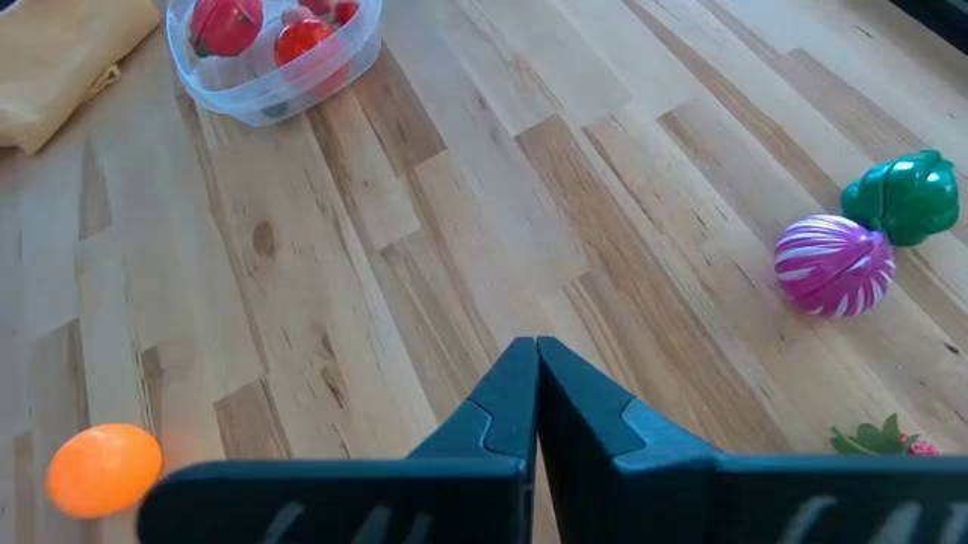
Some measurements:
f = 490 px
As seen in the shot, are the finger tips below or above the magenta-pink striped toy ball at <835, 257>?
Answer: Below.
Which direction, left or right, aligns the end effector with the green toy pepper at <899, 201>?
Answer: Right.
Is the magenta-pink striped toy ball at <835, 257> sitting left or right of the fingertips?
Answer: Right.
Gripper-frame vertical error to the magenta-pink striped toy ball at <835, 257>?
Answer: Down by 0.022m.
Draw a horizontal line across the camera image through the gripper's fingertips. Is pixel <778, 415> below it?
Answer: Yes.
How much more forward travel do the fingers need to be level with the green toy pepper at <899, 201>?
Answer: About 0.154m.
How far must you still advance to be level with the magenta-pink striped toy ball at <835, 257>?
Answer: About 0.137m.
